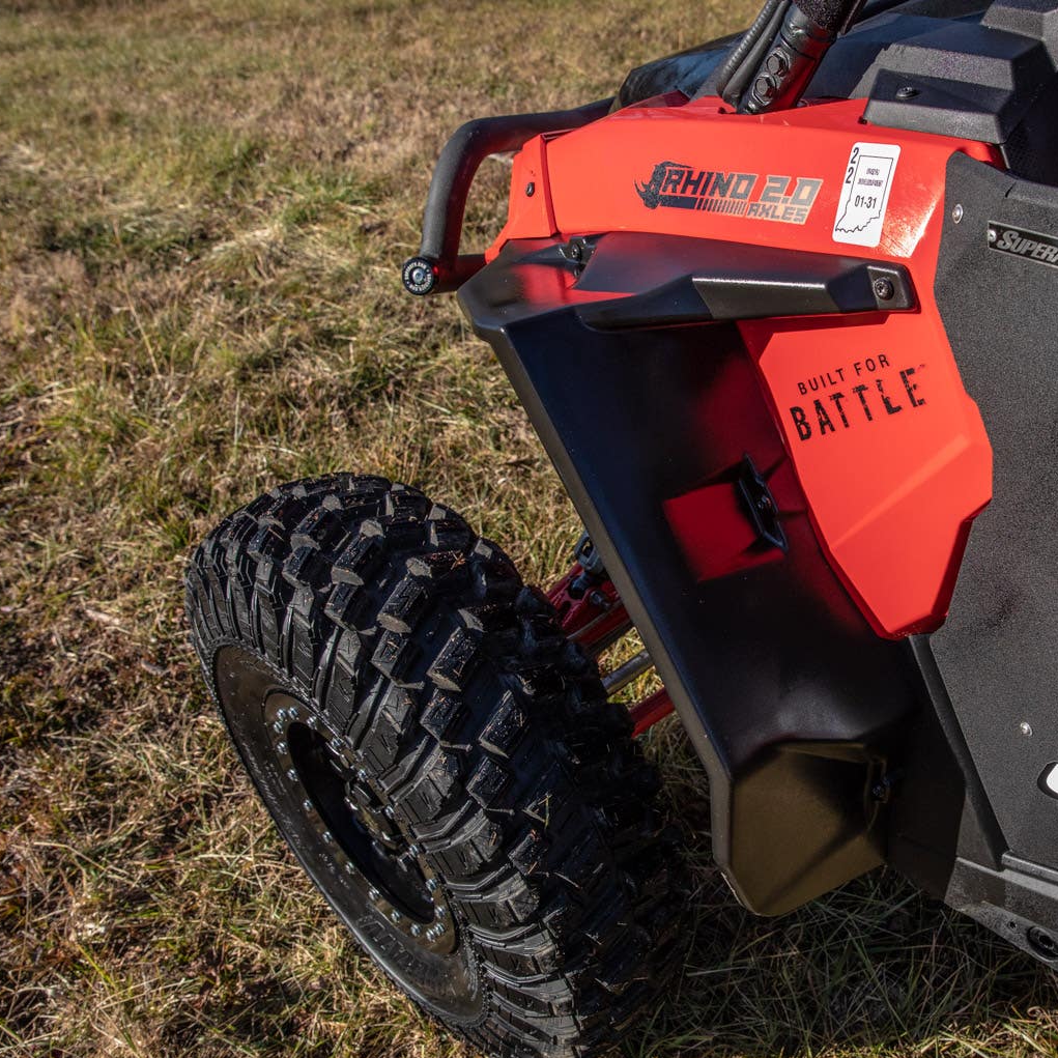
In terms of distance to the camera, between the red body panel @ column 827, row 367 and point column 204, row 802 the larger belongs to point column 204, row 802.
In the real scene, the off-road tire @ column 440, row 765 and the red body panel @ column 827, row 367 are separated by 2 feet, point to point.
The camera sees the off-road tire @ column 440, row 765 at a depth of 6 feet.
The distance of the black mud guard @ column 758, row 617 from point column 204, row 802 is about 4 feet.
